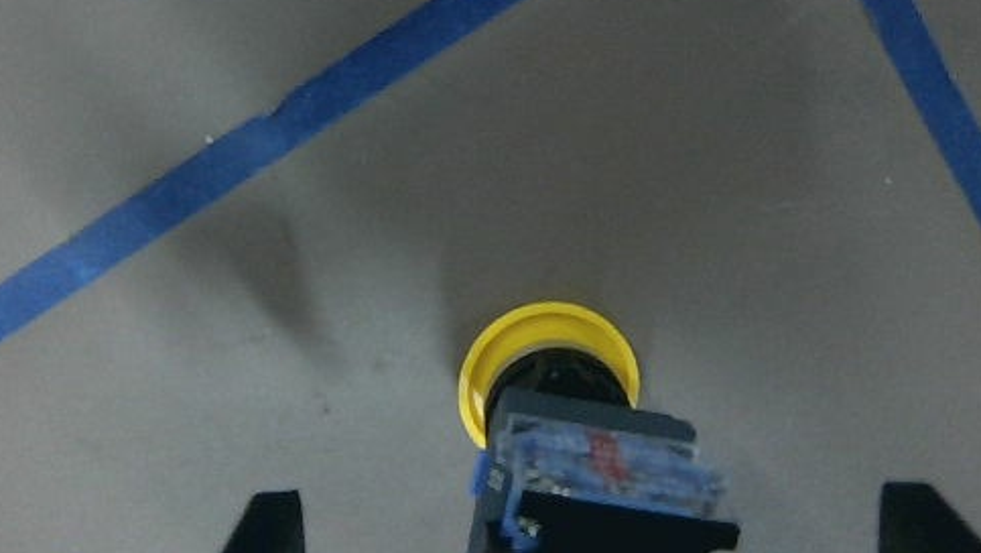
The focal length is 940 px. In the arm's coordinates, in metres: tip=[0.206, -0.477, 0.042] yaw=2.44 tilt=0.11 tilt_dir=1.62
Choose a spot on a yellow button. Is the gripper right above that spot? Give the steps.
Yellow button: at (490, 354)
Spot straight below the gripper: (583, 505)
Error right in the image: about -0.014 m
Error up in the image: about 0.010 m
Image right, in the arm's axes = (cos(yaw), sin(yaw)) = (cos(2.44), sin(2.44)) = (-0.764, 0.645)
Image up, in the arm's axes = (-sin(yaw), cos(yaw)) = (-0.645, -0.764)
Move = error right * image right + error up * image up = -0.014 * (-0.764, 0.645) + 0.010 * (-0.645, -0.764) = (0.004, -0.017) m
Target = tip + move = (0.206, -0.477) + (0.004, -0.017) = (0.210, -0.494) m
Length of the move = sqrt(0.004^2 + (-0.017)^2) = 0.017 m
Lined up (within 0.02 m)? 0.017 < 0.02, so yes
